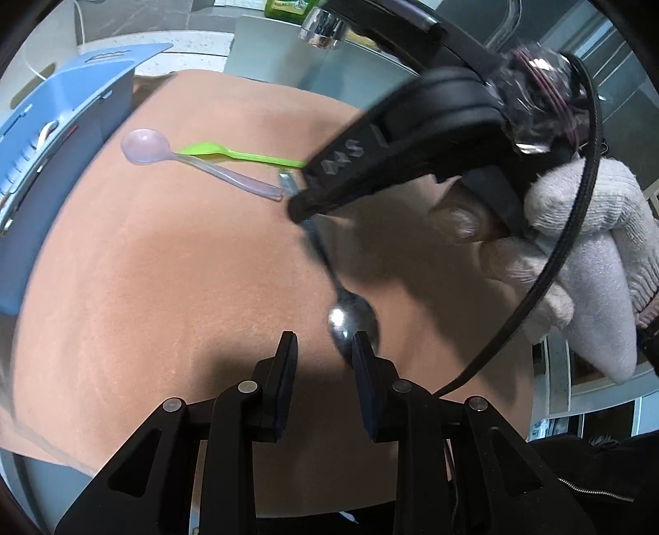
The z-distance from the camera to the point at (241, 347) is 5.3 inches.
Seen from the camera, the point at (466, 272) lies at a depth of 9.4 inches.
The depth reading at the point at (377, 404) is 2.8 inches.
